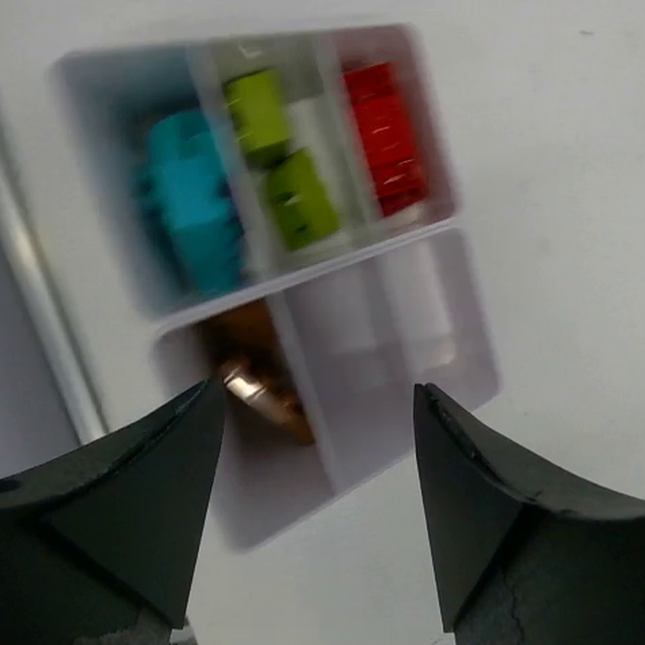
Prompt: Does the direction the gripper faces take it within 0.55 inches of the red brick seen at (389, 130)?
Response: no

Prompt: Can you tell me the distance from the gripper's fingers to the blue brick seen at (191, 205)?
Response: 4.2 inches

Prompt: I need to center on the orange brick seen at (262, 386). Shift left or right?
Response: left

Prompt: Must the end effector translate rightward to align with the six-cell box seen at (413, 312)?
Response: yes

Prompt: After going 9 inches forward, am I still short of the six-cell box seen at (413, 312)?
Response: no

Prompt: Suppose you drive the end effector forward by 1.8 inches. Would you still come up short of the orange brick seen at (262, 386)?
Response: yes

